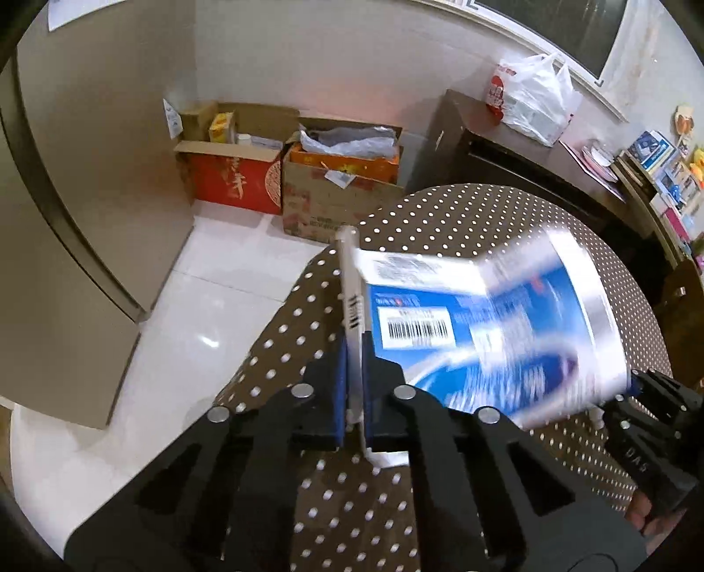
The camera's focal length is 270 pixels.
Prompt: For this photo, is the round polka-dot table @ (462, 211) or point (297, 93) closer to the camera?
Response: the round polka-dot table @ (462, 211)

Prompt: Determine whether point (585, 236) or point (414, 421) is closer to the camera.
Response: point (414, 421)

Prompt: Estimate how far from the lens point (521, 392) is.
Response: roughly 124 mm

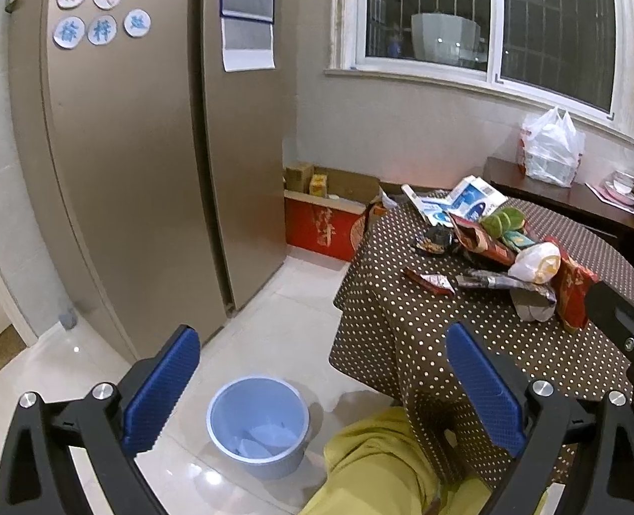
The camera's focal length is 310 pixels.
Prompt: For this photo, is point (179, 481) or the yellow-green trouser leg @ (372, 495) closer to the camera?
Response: the yellow-green trouser leg @ (372, 495)

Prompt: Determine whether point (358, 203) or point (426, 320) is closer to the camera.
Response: point (426, 320)

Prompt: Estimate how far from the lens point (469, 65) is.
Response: roughly 1182 mm

